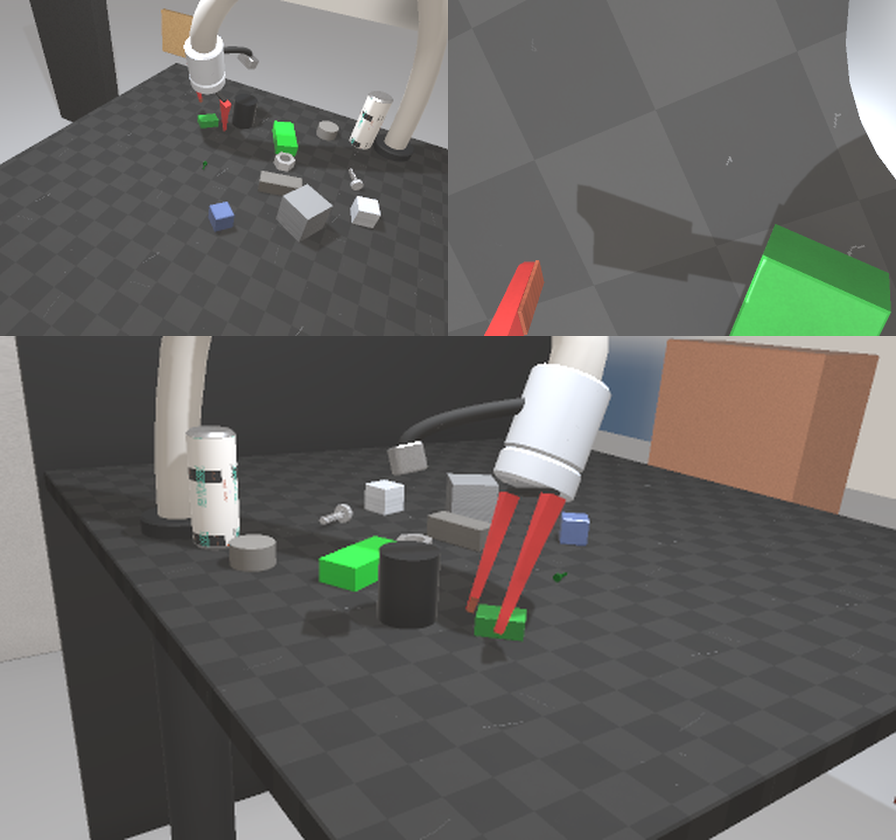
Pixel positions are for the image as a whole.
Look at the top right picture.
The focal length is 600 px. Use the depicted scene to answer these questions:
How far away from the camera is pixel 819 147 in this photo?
0.473 ft

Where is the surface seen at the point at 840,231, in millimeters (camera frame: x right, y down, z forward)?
(42, 16, 149)

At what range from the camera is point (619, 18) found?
151 mm

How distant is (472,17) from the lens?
0.539 feet

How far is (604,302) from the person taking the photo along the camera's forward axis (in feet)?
0.58

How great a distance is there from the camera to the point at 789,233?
0.15m

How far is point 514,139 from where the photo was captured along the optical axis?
171mm

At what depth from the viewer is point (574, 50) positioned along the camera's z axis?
158 millimetres

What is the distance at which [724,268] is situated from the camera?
0.16 metres

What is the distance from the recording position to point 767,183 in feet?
0.50
